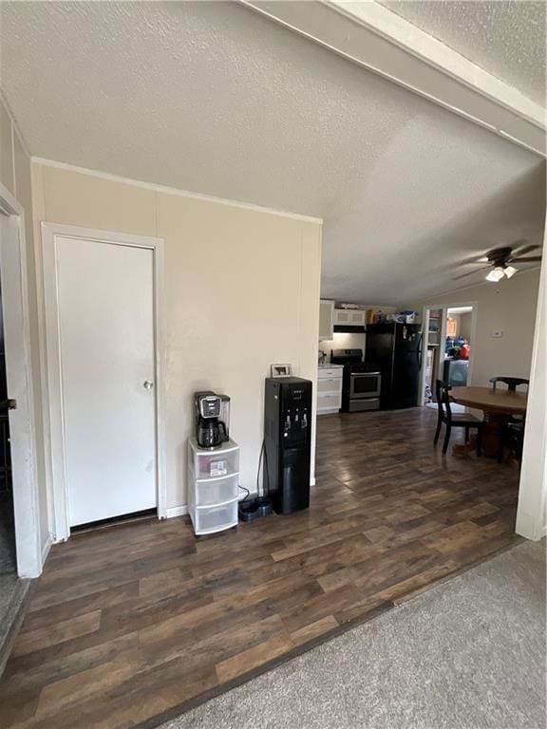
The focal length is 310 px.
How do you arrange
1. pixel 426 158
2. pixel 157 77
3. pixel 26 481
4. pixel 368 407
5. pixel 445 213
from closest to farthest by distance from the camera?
1. pixel 157 77
2. pixel 26 481
3. pixel 426 158
4. pixel 445 213
5. pixel 368 407

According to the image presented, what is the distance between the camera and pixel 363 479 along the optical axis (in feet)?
10.2

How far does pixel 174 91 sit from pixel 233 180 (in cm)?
69

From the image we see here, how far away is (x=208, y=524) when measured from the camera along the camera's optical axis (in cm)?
221

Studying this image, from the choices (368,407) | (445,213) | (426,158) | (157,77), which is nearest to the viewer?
(157,77)

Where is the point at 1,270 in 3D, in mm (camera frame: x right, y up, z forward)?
(-1437, 499, 1631)

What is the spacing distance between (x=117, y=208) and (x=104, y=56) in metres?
0.86

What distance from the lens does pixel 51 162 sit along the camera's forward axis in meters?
1.88

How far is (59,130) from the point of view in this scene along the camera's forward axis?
166 centimetres

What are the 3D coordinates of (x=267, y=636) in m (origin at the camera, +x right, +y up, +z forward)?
(-0.03, -1.29, 1.46)

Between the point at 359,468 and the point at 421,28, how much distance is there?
3.30m

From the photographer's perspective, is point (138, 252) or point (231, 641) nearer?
point (231, 641)

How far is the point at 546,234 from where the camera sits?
2.03 m

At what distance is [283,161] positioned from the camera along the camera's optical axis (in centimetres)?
204

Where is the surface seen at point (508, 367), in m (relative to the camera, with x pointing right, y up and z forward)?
(3.81, -0.05, 5.01)

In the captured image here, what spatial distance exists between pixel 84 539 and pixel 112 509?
0.77ft

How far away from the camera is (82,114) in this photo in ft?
5.14

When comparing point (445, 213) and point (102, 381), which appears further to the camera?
point (445, 213)

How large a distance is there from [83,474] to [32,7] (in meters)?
2.37

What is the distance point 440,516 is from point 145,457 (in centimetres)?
236

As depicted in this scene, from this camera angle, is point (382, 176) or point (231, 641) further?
point (382, 176)

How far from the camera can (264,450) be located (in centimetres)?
267

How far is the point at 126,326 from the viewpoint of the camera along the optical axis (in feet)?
7.26
